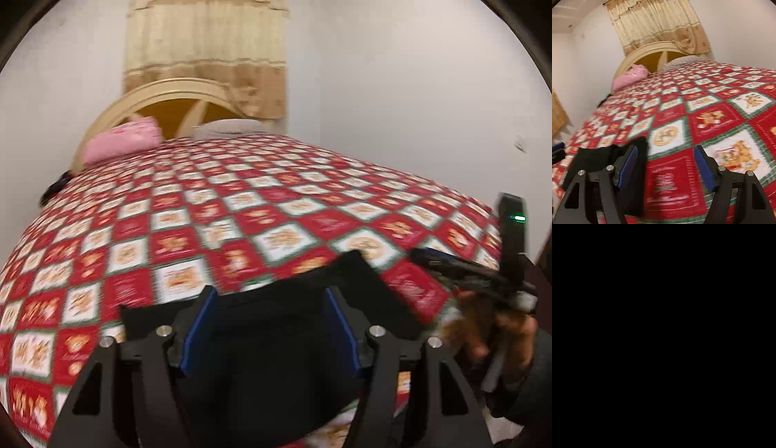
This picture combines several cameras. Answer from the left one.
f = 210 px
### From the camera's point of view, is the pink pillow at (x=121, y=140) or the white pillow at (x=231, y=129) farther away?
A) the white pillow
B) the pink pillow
A

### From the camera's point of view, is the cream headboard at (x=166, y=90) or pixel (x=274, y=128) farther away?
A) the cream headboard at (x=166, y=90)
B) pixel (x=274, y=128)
B

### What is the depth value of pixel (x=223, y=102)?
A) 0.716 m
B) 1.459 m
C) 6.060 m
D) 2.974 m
B

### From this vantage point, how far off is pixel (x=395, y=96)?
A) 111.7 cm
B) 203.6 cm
A

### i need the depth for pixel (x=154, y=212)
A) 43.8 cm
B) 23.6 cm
A

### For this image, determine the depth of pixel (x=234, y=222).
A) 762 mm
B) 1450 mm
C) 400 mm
C

